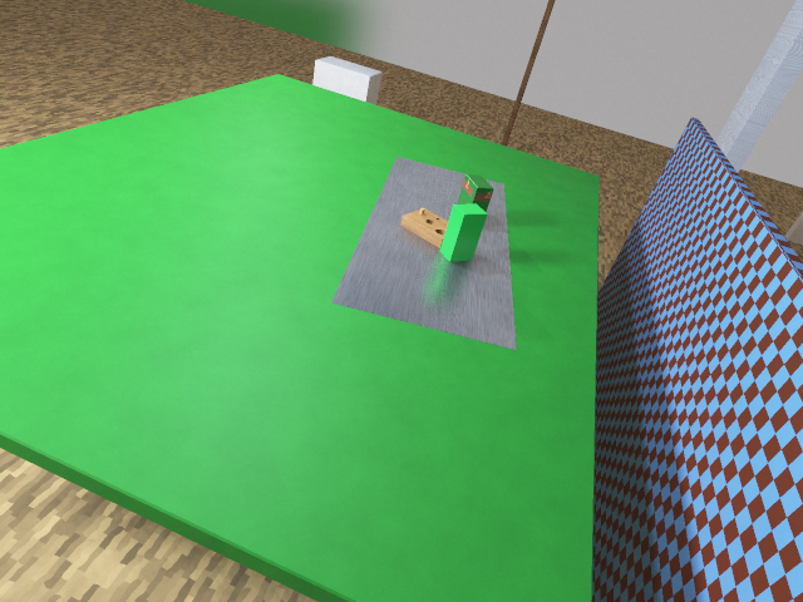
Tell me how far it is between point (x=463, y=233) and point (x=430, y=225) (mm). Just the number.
108
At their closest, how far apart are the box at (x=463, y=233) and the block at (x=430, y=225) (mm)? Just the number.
11
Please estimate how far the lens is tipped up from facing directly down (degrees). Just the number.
55
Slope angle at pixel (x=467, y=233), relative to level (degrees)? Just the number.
90
